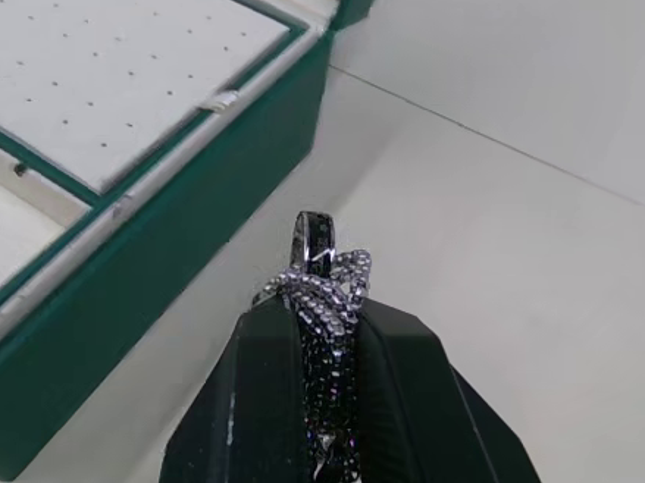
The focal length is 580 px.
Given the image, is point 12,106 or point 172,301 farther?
point 172,301

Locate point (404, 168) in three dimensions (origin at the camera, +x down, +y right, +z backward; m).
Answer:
(-0.030, 0.033, -0.241)

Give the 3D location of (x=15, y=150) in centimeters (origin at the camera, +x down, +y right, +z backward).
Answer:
(-2.4, -8.0, -14.3)

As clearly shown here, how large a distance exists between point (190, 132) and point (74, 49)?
1.84 inches

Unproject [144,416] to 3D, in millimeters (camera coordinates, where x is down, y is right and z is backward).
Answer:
(54, -54, -171)

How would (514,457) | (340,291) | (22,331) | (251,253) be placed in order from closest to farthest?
(514,457), (340,291), (22,331), (251,253)

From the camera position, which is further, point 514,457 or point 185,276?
point 185,276

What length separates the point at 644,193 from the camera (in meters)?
0.24

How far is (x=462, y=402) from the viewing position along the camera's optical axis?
6.9 cm

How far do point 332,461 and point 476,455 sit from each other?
0.03m

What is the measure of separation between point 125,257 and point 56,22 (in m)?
0.08

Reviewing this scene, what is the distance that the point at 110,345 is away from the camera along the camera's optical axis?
16.3 centimetres

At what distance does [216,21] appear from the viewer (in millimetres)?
176

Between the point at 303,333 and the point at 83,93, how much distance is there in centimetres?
10.7

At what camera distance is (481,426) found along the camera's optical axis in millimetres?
67

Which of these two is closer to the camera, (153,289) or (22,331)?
(22,331)

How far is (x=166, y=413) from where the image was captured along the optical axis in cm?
17.2

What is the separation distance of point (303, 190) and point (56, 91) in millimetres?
100

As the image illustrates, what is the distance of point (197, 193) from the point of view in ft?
0.54

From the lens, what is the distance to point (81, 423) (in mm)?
166

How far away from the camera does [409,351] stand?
75 millimetres

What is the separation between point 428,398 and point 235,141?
119 mm

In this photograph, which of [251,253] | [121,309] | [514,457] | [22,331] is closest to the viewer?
[514,457]
